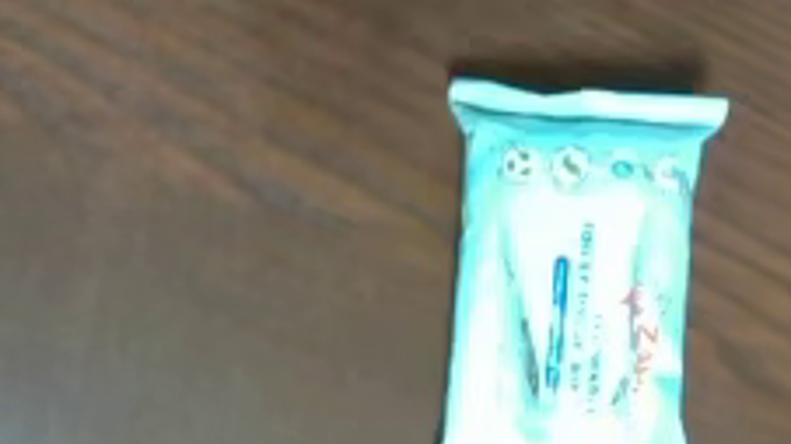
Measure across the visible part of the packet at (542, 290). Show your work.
True span ≈ 7.0 cm
Edge pixels: (461, 285), (684, 300)
Span in pixels = √((684 - 461)² + (300 - 285)²) = 224 px
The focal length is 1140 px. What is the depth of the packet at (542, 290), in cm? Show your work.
Distance from the camera = focal length × true span / span in pixels = 1140 × 7.0 / 224 = 35.6 cm
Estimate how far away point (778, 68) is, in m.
0.394
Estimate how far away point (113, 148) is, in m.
0.355
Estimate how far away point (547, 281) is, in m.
0.354
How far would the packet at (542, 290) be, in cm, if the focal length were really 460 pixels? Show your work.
Distance from the camera = focal length × true span / span in pixels = 460 × 7.0 / 224 = 14.4 cm
